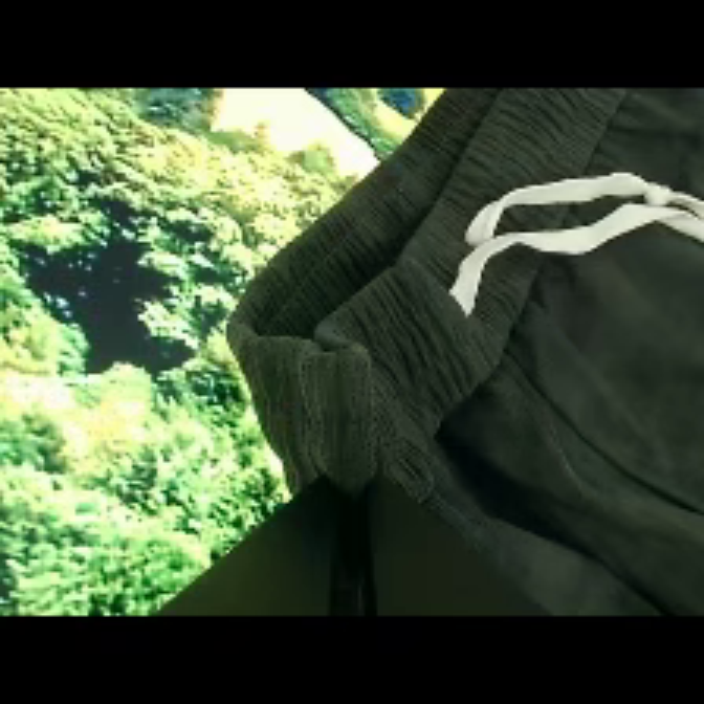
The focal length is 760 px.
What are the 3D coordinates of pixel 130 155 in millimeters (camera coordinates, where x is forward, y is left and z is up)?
(321, 84, 89)

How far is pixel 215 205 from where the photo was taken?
1.058ft

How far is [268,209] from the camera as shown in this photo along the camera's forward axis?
32.6cm

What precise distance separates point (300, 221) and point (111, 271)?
8.2cm

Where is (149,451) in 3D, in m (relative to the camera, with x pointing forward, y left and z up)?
(0.289, 0.069, -0.033)

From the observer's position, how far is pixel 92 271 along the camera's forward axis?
0.305 meters

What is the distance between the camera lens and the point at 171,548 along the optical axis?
281 millimetres

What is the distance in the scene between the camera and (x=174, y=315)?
0.306m

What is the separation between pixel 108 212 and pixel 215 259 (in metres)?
0.048

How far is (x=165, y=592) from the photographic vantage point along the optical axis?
27.6 centimetres

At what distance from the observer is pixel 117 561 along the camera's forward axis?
27.6cm

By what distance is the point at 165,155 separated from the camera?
32.4 centimetres

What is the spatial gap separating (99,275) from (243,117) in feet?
0.316

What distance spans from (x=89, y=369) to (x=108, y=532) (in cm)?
6.3

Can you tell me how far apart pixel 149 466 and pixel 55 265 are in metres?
0.090

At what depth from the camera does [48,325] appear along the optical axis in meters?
0.296

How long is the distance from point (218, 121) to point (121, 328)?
10.4cm

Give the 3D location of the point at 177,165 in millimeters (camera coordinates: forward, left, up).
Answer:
(324, 65, 86)
